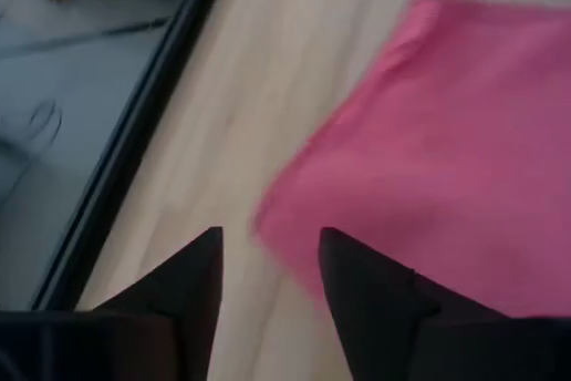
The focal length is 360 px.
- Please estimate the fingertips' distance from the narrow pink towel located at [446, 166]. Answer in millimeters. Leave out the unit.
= 82
